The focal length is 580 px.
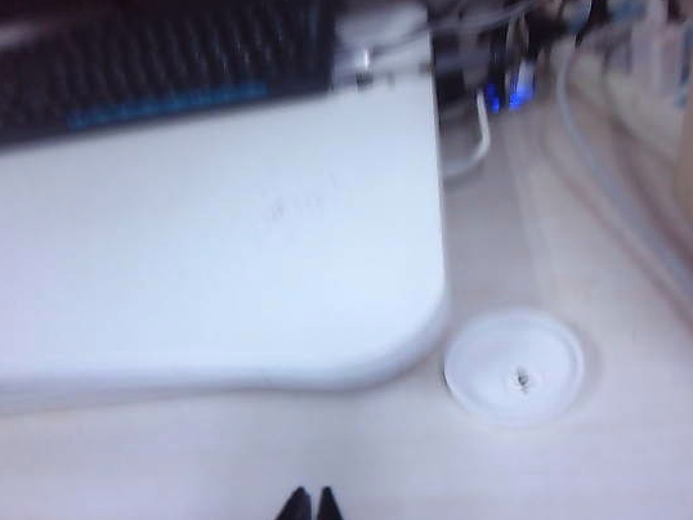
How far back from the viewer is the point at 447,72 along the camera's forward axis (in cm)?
46.0

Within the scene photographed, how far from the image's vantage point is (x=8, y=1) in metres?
0.549

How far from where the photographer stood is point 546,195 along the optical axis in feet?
1.314

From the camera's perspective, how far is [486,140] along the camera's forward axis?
425mm

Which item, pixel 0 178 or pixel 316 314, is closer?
pixel 316 314

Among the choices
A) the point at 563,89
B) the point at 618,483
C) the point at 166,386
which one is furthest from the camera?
the point at 563,89

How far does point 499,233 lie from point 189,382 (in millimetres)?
214

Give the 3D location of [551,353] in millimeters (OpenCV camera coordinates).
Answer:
(108, 49, 302)

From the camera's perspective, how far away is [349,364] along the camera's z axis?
25.8 centimetres

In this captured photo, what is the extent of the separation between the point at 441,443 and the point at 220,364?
0.112 meters

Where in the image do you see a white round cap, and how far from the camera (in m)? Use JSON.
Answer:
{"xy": [515, 370], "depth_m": 0.301}

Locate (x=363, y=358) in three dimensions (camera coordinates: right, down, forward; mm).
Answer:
(8, 44, 258)

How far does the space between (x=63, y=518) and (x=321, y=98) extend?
1.076 feet

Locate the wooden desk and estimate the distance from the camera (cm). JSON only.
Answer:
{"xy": [378, 488], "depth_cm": 27.2}

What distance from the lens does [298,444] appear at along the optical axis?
0.300 metres

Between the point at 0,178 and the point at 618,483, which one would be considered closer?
the point at 618,483

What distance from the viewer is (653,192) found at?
374 mm

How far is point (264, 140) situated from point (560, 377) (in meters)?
0.265

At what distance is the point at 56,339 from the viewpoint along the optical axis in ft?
1.046
